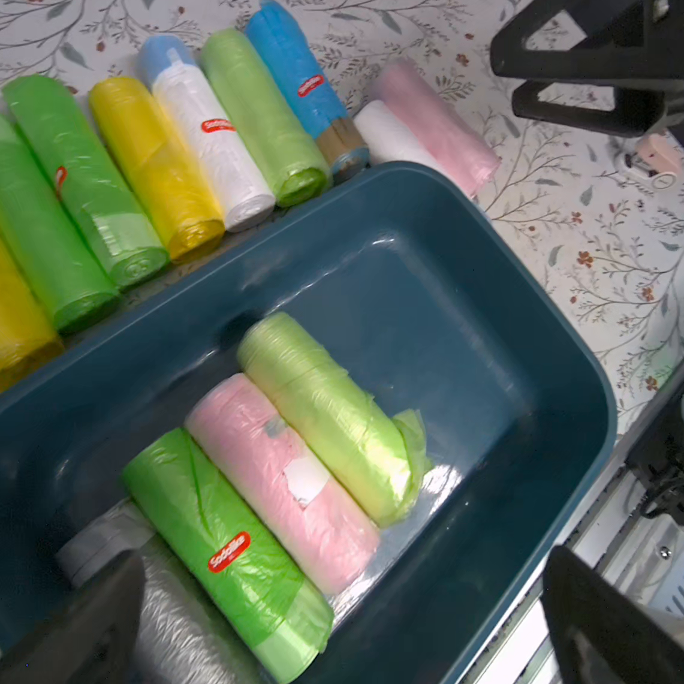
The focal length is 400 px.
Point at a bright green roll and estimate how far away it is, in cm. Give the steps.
Position in the image: (283, 149)
Edge pixels: (237, 130), (286, 103)
Apparent size = √((286 − 237)² + (130 − 103)²) = 56 px
Physical size ≈ 4.5 cm
Distance from the camera = focal length × physical size / apparent size = 400 × 4.5 / 56 = 32.1 cm
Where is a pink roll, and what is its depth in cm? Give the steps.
Position in the image: (259, 451)
Edge pixels: (209, 392), (360, 573)
Apparent size = √((360 − 209)² + (573 − 392)²) = 236 px
Physical size ≈ 12.9 cm
Distance from the camera = focal length × physical size / apparent size = 400 × 12.9 / 236 = 21.9 cm
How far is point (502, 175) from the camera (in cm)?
42.0
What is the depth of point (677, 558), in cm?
34.2
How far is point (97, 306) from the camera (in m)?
0.267
